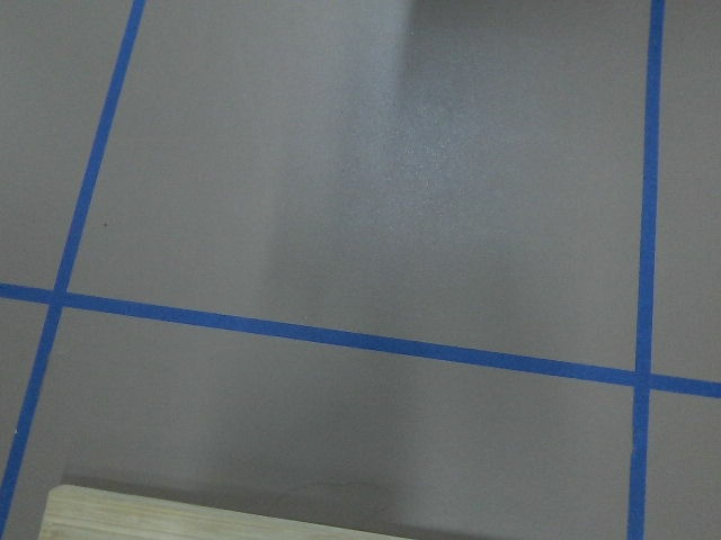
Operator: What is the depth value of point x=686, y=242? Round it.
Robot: Approximately 36 centimeters.
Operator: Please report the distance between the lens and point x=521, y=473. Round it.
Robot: Approximately 33 centimeters.
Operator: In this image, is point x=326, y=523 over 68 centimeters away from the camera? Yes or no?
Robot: No.
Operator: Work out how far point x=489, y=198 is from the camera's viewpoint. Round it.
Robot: Approximately 37 centimeters.
